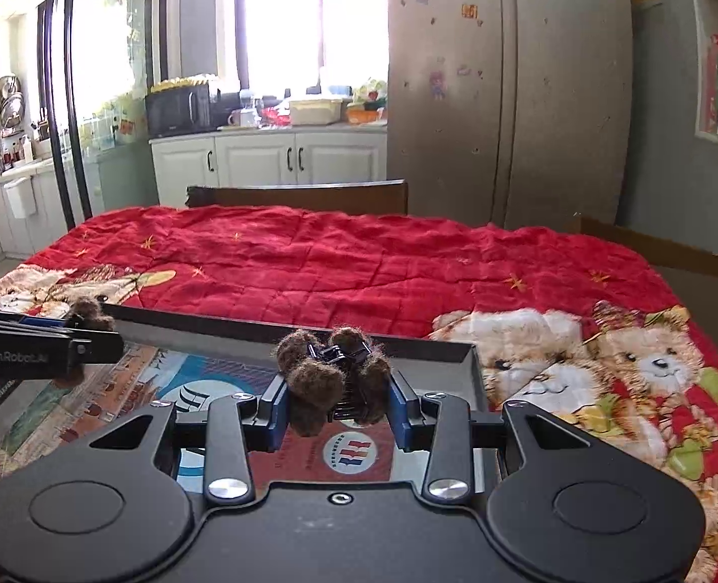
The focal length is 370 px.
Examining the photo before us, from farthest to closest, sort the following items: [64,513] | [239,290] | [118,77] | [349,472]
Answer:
[118,77], [239,290], [349,472], [64,513]

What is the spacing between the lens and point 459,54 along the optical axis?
40.99 inches

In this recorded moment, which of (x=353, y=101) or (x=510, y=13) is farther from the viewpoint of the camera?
(x=353, y=101)

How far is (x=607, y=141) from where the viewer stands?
1057 mm

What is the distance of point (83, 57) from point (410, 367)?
2.180 m

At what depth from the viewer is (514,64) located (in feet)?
3.330

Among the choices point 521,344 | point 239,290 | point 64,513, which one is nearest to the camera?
point 64,513

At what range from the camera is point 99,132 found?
1.517m

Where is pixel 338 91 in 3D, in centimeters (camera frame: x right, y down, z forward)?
(-10.1, -107.4, 181.5)

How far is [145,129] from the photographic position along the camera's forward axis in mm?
1839

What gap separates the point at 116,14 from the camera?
1.365m

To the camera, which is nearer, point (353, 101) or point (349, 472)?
point (349, 472)

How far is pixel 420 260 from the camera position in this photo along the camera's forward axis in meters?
0.418

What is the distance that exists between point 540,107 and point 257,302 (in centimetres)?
120.8

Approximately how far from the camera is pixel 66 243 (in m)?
0.479

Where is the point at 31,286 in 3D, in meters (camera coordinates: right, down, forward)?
(-0.440, -0.005, 0.362)

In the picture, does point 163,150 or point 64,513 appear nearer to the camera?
point 64,513

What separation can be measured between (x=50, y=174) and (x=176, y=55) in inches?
46.11

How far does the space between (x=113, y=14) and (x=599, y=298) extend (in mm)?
2509

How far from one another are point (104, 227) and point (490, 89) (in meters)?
1.190

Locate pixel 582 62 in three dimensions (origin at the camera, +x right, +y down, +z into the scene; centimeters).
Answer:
(78.9, -78.5, 94.5)

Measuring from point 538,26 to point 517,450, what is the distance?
1.387m

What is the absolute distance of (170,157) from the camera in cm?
180.5
